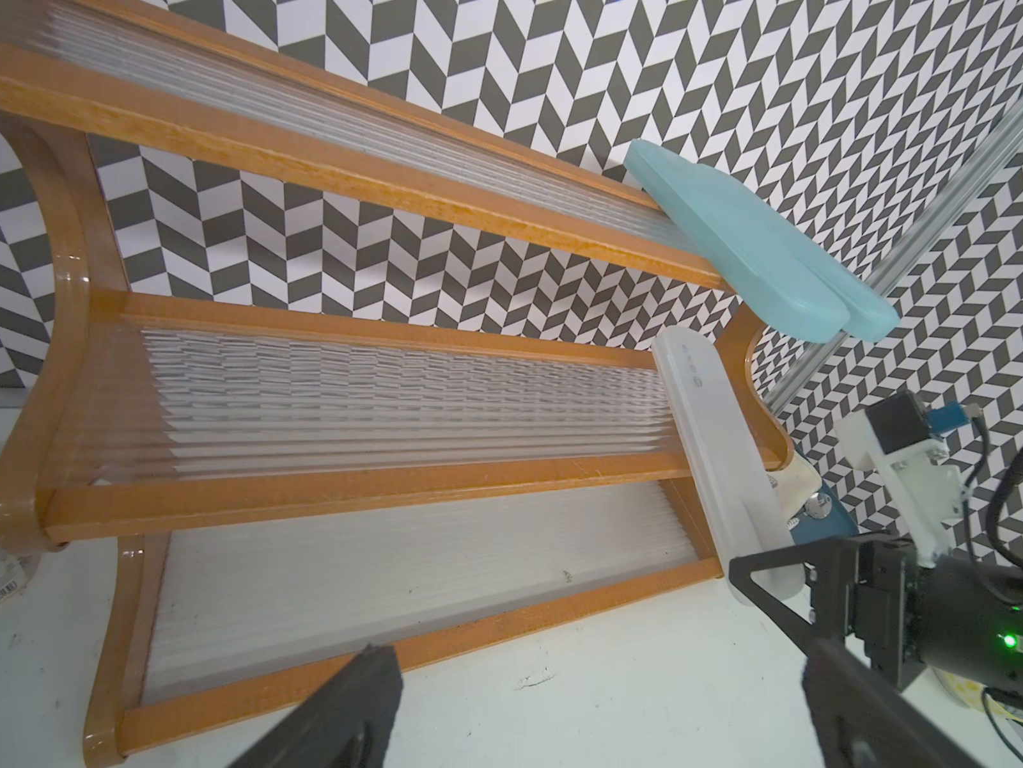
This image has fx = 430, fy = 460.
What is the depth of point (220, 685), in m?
0.255
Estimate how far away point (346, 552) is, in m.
0.339
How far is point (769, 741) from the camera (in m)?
0.399
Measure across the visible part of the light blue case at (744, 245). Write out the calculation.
True size ≈ 20.9 cm
Opposite edges: (628, 150), (857, 337)
Size in the image = √((857 - 628)² + (337 - 150)²) = 296 px
